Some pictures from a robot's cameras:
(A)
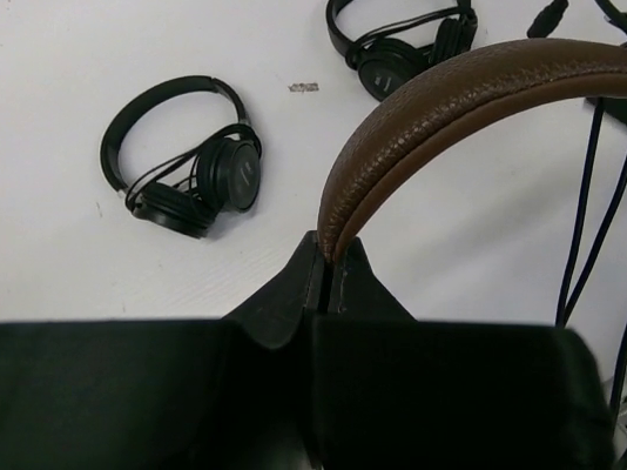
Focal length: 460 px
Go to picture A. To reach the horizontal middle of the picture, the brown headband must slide left.
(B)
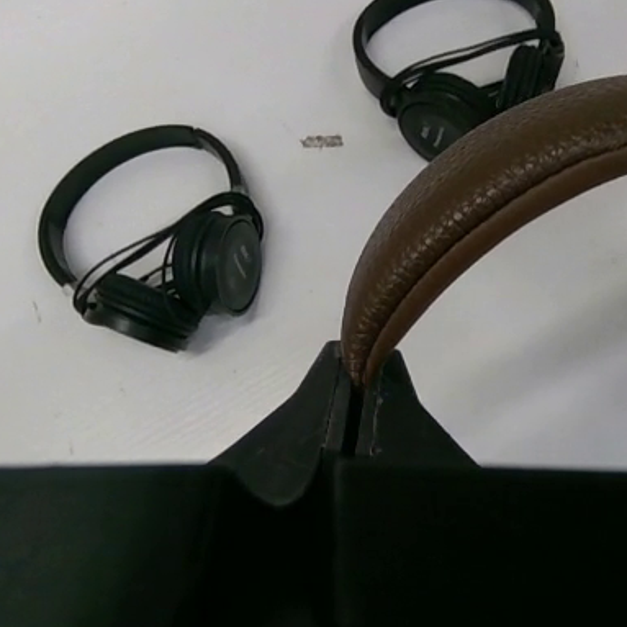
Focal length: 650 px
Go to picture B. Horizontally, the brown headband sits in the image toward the right.
